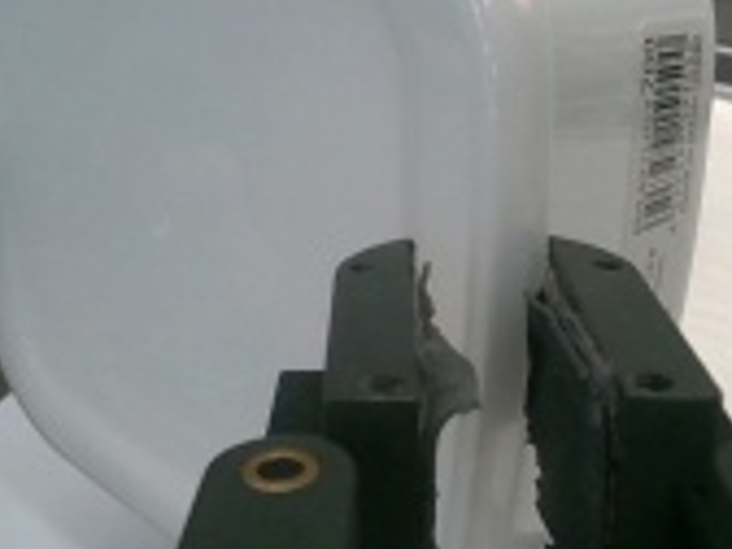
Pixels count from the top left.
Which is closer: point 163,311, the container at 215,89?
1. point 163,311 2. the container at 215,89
2.
